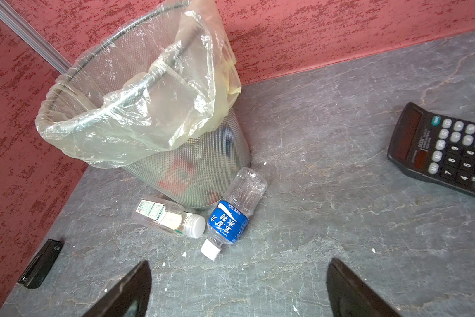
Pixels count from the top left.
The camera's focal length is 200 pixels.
Q: If the small bottle at (229, 220) should be pushed away from the black calculator, do the fingers go on its right or left side in the camera image?
A: right
Q: The arm sets a ruler down so it separates the small bottle at (229, 220) from the black calculator. Which side of the ruler is the black calculator on in the image, left or right?
A: right
Q: If you slide a card upward over the picture from the bottom, which of the small bottle at (229, 220) or the black calculator disappears later?
A: the black calculator
Q: A curtain is raised over the photo from its bottom edge. Which of the black calculator or the small bottle at (229, 220) gets covered first?
A: the small bottle
